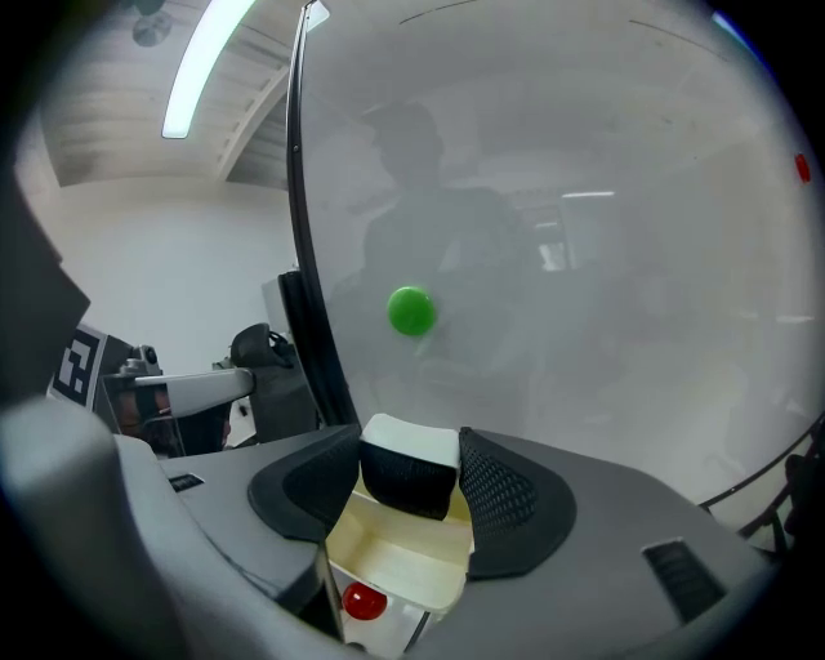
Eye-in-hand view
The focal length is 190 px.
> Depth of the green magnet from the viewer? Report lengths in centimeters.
~14.0 cm
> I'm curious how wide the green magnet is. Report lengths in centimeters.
~3.4 cm
